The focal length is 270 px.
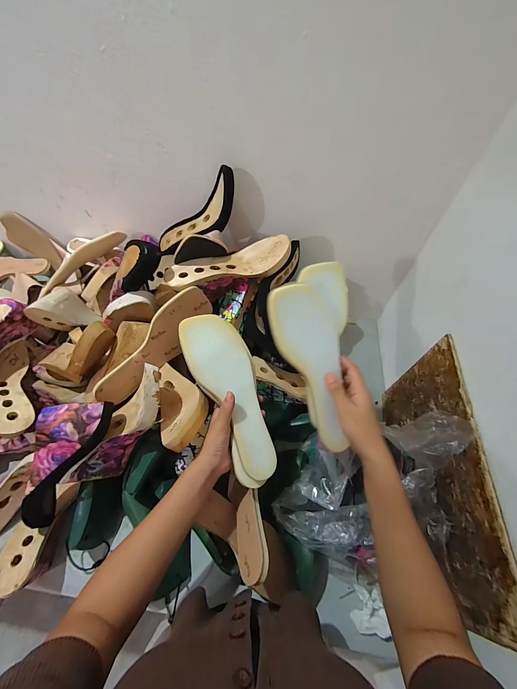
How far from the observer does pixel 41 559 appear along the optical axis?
1.450ft

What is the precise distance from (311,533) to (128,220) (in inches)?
29.30

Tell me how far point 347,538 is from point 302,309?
366mm

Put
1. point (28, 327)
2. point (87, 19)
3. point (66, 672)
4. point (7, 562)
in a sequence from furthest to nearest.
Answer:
point (28, 327) > point (7, 562) > point (87, 19) > point (66, 672)

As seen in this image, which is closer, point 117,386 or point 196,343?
point 196,343

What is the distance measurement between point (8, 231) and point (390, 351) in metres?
1.04

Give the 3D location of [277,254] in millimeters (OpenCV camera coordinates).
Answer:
(35, -168, 512)

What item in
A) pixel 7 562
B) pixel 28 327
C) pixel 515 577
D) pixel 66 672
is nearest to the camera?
pixel 66 672

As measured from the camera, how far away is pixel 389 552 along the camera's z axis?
12.71 inches

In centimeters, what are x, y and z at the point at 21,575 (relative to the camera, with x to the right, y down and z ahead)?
(-35.6, 34.8, 41.3)

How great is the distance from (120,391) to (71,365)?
0.09m

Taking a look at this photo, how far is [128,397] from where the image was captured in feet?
1.54

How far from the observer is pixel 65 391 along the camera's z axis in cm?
58.7

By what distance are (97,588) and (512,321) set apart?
0.57 metres

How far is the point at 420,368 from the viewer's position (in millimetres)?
517

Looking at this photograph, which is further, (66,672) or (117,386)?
(117,386)

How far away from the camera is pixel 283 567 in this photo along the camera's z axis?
458 millimetres

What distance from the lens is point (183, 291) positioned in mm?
456

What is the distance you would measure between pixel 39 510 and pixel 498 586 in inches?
24.06

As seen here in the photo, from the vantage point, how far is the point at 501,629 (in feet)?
0.95

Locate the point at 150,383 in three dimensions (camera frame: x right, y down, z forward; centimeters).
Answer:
(-15.3, 5.6, 38.8)

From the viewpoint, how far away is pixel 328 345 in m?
0.38

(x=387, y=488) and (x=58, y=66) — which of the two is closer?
(x=387, y=488)
